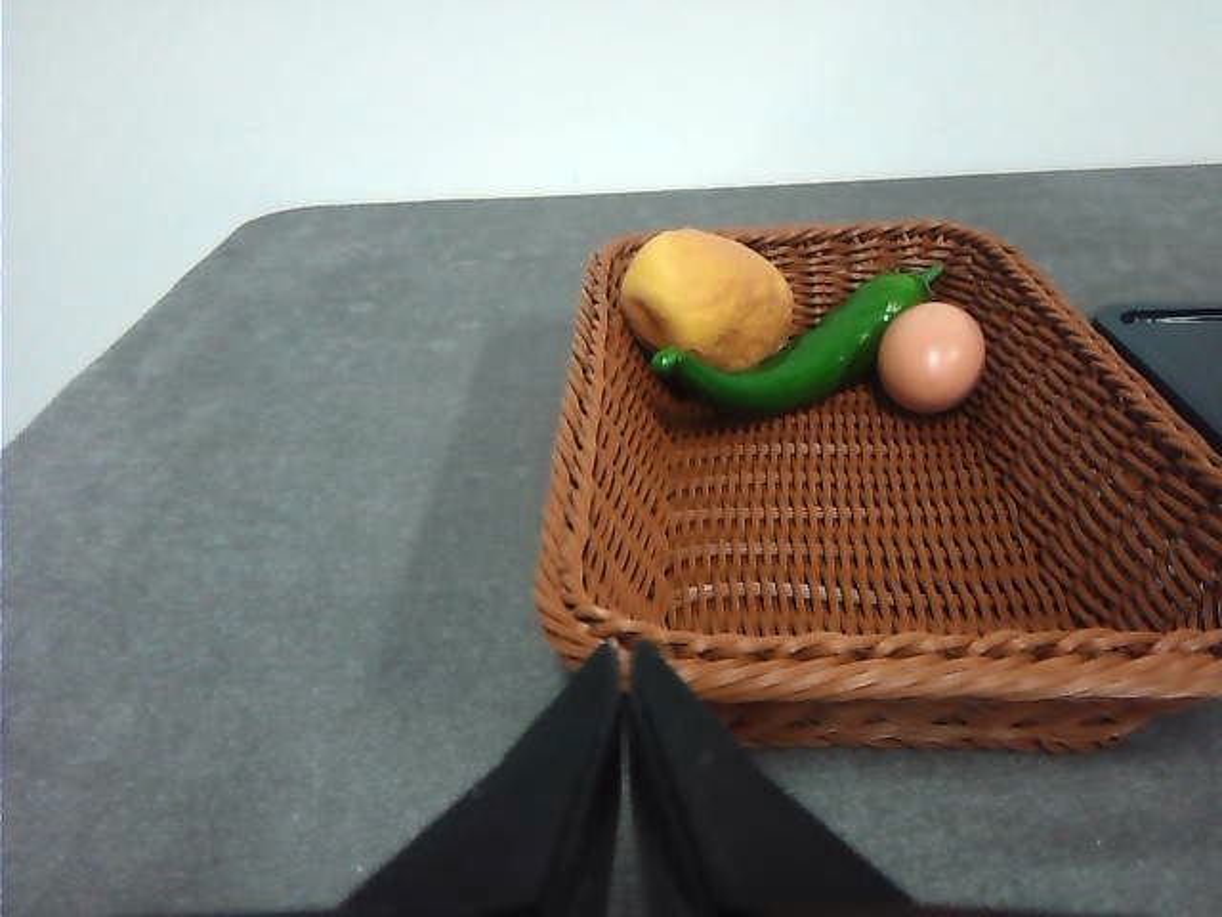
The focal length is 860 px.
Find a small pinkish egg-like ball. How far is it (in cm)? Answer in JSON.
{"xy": [928, 356], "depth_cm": 35.7}
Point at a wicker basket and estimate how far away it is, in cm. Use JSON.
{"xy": [862, 652], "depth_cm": 19.6}
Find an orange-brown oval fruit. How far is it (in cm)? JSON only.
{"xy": [707, 297], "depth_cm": 34.8}
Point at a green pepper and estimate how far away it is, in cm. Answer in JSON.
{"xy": [802, 356], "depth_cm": 37.9}
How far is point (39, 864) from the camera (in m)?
0.226
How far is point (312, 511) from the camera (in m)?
0.354
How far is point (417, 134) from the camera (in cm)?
67.4
